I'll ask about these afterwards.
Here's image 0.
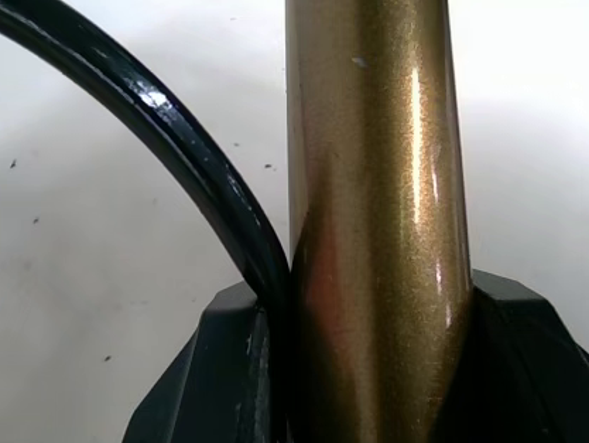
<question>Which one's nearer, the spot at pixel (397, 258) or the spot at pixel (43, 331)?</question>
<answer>The spot at pixel (397, 258) is closer.</answer>
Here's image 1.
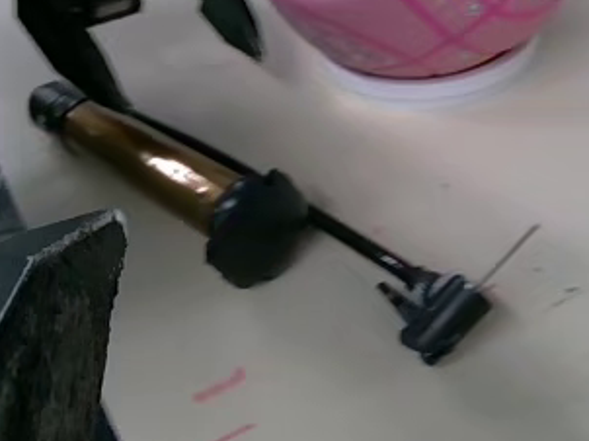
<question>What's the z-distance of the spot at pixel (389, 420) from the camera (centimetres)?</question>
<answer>I'd say 23.2 cm.</answer>
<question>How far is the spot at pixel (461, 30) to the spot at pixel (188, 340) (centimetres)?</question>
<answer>16.9 cm or so.</answer>
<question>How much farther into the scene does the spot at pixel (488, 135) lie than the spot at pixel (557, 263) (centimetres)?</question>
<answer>Around 6.4 cm, I think.</answer>
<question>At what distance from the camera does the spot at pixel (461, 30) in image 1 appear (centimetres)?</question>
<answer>Approximately 31.7 cm.</answer>
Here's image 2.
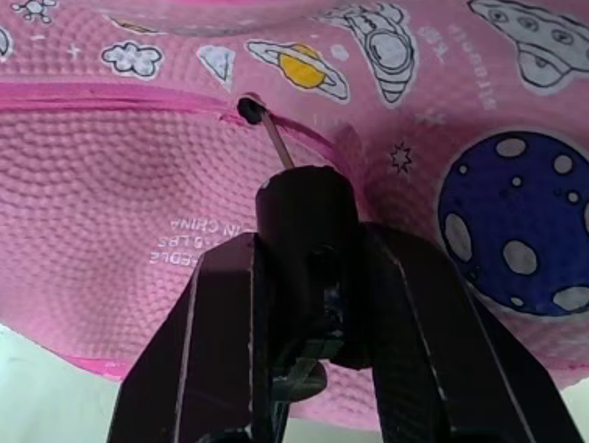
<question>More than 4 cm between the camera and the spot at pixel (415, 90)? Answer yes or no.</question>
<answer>Yes</answer>
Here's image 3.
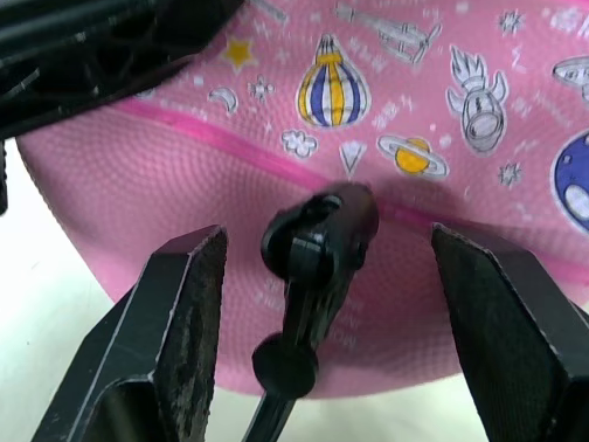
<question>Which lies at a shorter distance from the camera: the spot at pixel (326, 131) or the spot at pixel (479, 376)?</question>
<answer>That would be the spot at pixel (479, 376).</answer>
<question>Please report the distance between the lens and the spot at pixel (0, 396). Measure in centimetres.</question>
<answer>Maybe 22.5 cm.</answer>
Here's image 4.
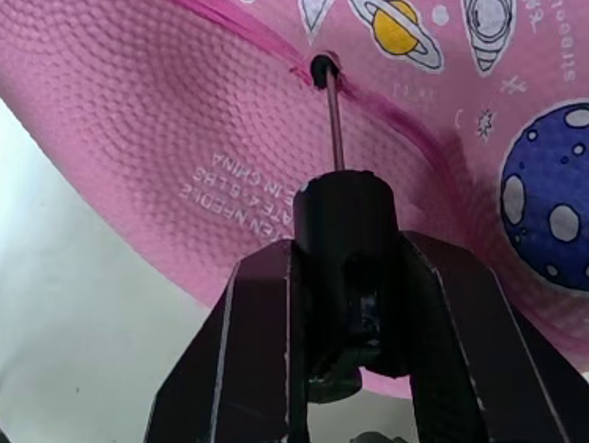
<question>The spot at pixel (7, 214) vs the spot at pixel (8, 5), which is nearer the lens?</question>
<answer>The spot at pixel (8, 5) is closest.</answer>
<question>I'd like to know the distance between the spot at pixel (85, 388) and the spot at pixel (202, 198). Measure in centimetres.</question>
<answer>My estimate is 16.2 cm.</answer>
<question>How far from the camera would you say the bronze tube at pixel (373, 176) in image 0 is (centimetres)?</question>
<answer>Approximately 7.8 cm.</answer>
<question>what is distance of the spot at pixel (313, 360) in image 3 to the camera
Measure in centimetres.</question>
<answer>Somewhere near 8.9 cm.</answer>
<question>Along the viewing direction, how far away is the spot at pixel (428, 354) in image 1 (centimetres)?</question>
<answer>Its depth is about 24.7 cm.</answer>
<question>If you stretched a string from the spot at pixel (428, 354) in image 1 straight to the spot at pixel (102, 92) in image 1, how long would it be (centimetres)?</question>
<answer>It comes to 20.6 cm.</answer>
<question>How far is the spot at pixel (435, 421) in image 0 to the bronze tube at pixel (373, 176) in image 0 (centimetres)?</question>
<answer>It's about 3.4 cm.</answer>
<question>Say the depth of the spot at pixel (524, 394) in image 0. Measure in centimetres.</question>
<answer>About 6.1 cm.</answer>
